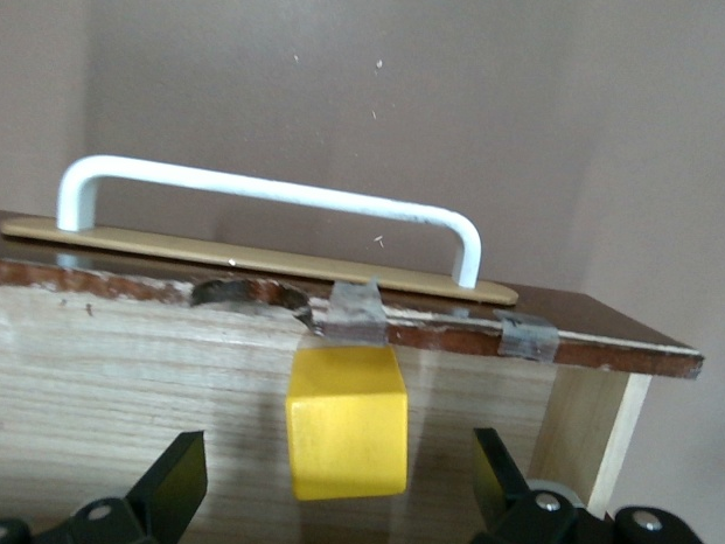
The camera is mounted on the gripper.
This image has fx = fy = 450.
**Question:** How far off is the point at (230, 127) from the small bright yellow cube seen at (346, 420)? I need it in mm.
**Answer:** 221

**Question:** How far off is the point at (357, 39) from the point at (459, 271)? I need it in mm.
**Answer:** 194

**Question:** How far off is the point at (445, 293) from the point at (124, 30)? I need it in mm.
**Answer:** 271

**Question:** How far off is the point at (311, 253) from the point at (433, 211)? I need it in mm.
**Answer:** 171

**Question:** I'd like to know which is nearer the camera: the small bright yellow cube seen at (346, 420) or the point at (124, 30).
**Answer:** small bright yellow cube seen at (346, 420)

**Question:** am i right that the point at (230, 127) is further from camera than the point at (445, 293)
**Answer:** yes

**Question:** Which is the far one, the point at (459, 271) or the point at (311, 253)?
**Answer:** point at (311, 253)

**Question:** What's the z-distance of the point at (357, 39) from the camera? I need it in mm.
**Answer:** 298

